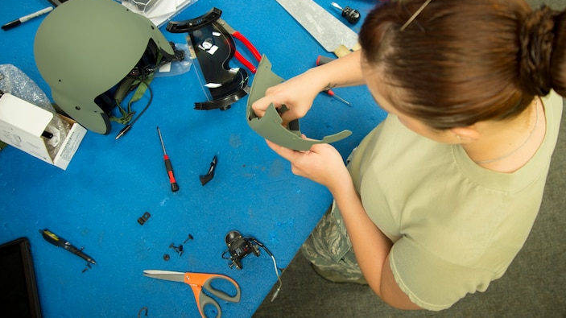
What's the camera depth reading for the green helmet located at [95, 55] (centimetres)? No need to be exact. Format: JSON
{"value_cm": 99}
What is the distance between the small screwdriver located at [168, 164] and the white cardboard box located at [30, 130], measured point to point (centimetres)? No need to be exact. Format: JSON
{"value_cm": 29}
How much distance lies between the green helmet located at [95, 55] and the spot at [301, 204], point to point (centimetres)? No need to be exact. Format: JSON
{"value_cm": 53}
Which is nearest the camera out of the small screwdriver located at [168, 164] and the spot at [411, 24]? Format: JSON
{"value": "spot at [411, 24]"}
What's the z-distance of the white cardboard box from the camera (centimetres)? No need to be exact. Format: JSON
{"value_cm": 102}
Depth reading at the spot at [262, 14] (centimetres)? No need to be exact. Format: JSON
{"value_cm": 118}
dist the spot at [92, 14] to the spot at [411, 24] (centimetres)? No need to be exact. Format: JSON
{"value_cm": 69}
what depth is the spot at [301, 204] at
Measure in centimetres. No need to be exact. Format: JSON
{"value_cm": 103}
